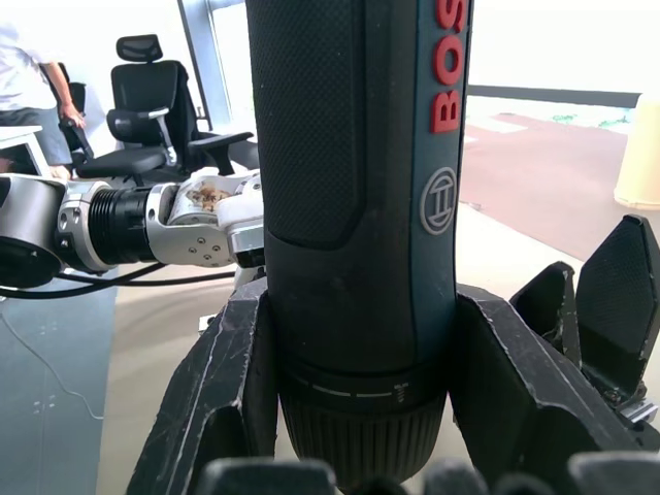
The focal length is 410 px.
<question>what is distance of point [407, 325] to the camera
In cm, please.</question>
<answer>7.0 centimetres</answer>
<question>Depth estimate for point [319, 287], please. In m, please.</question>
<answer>0.069 metres</answer>
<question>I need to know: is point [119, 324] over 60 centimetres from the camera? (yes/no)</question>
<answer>No</answer>
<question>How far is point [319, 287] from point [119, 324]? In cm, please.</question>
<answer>34.4 centimetres</answer>
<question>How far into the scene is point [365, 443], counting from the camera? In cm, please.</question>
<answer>8.0 centimetres</answer>
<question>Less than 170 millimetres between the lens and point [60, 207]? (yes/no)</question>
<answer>No</answer>
